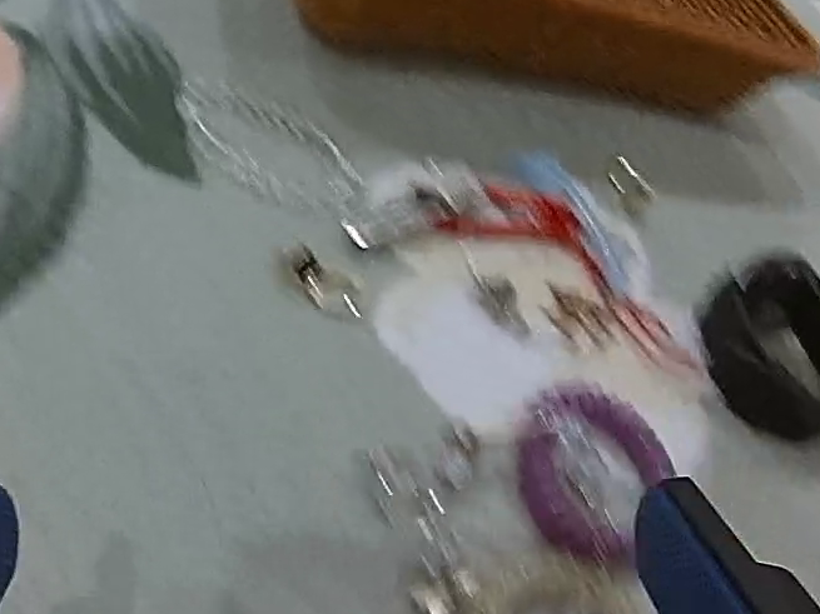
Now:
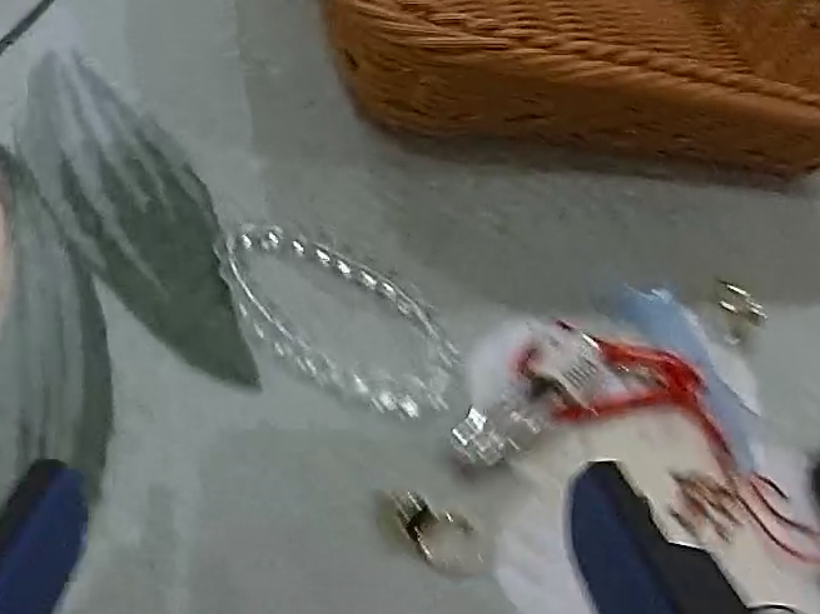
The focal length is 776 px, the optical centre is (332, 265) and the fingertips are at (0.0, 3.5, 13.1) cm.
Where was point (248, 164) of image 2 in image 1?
[215, 56]
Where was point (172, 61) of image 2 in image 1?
out of view
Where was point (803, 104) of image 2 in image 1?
[697, 26]
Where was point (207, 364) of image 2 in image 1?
[161, 167]
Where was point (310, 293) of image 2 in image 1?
[250, 133]
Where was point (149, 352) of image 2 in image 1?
[119, 156]
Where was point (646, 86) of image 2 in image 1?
out of view
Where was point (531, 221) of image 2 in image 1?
[446, 112]
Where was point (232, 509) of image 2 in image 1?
[164, 255]
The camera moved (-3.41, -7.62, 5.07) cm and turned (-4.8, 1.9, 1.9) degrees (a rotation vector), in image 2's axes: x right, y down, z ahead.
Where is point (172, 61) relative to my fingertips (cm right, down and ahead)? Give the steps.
In image 1: out of view, so can't triangulate
Depth ≈ 26.2 cm
Right of the camera ≈ -5.6 cm
Down from the camera ≈ -7.1 cm
Offset = (right, down, depth) − fingertips = (-5.6, -7.1, 26.2) − (0.0, 3.5, 13.1) = (-5.6, -10.6, 13.1) cm
Between the fingers? no
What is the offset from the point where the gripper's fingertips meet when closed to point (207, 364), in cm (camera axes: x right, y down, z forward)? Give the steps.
In image 1: (161, 167)
Lens distortion: small
With the camera's turn undone = (161, 167) rotated by (4.8, -1.9, -1.9) degrees = (127, 105)
Shift in y = 105 − 364 = -259 px
Pixels from centre = 105 − 265 = -160 px
Depth = (focal length × move down − pixels from centre × move ahead) / shift = (776 × (-7.62) − (-160) × 5.07) / (-259) = (-5913.12 − (-811.2)) / (-259) = -5101.92 / (-259) = 19.7 cm
Right of the camera = (x − centre x) × depth / focal length = (207 − 332) × 19.7 / 776 = -3.2 cm
Down from the camera = (y − centre y) × depth / focal length = (364 − 265) × 19.7 / 776 = 2.5 cm
Offset = (right, down, depth) − fingertips = (-3.2, 2.5, 19.7) − (0.0, 3.5, 13.1) = (-3.2, -1.0, 6.6) cm
Between the fingers? no
